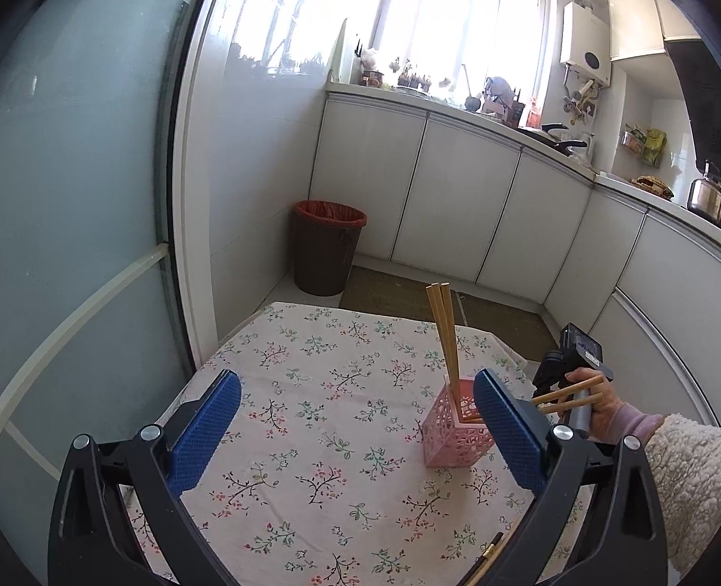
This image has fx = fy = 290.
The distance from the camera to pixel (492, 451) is 336 millimeters.
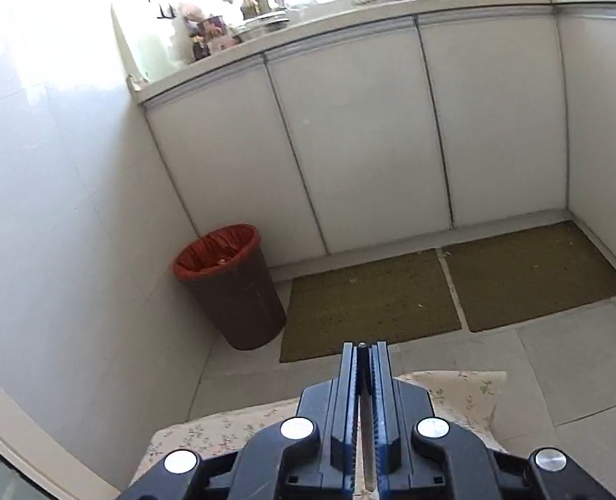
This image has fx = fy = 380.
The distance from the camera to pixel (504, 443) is 591 millimeters.
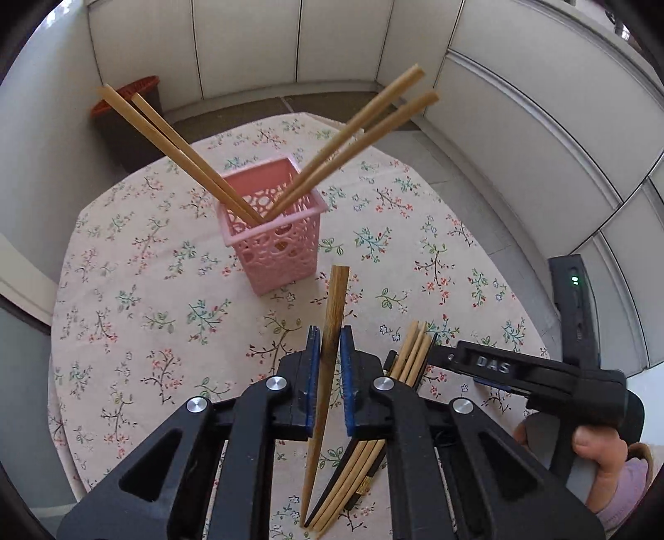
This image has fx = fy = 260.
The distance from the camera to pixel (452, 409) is 60 millimeters.
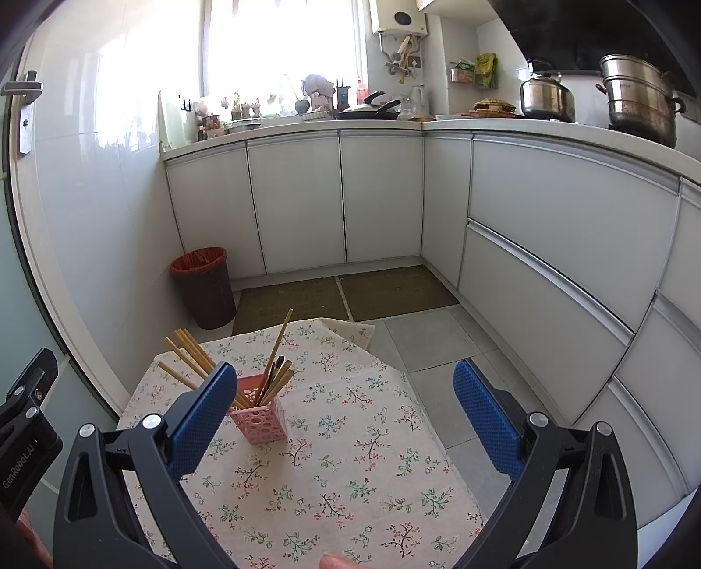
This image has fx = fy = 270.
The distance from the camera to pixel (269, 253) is 1263 millimeters.
